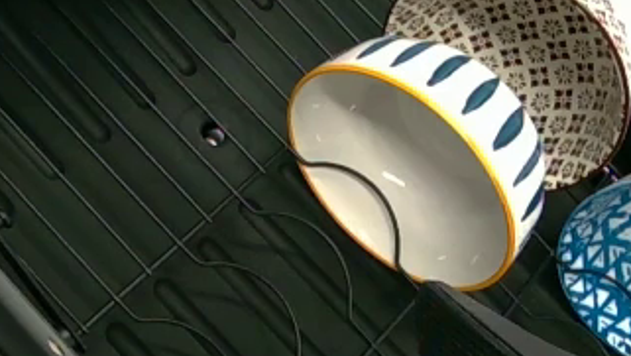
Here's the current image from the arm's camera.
Give me the depth of the brown lattice-patterned bowl @ <523, 14>. Report lengths in cm. 36.4
For my lab report, what is the width of the striped bowl @ <417, 148>, in cm? 9.7
